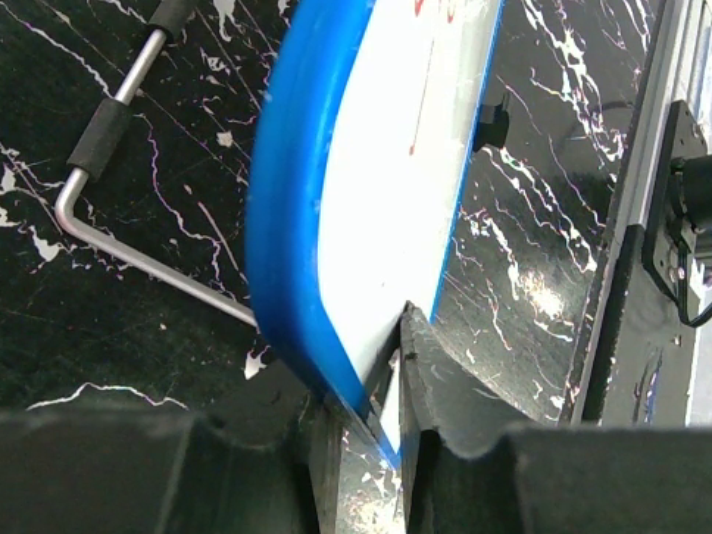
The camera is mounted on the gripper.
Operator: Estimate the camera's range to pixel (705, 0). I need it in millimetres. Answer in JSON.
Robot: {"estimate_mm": 641}
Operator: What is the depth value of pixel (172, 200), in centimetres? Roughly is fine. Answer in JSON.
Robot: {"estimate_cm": 21}
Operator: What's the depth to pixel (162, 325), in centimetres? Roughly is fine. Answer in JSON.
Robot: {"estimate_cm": 20}
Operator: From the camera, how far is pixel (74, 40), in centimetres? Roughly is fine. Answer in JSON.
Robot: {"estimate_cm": 19}
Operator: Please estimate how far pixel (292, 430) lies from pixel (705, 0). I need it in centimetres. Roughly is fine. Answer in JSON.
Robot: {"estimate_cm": 78}
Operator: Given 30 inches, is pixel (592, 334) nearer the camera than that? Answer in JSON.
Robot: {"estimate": true}
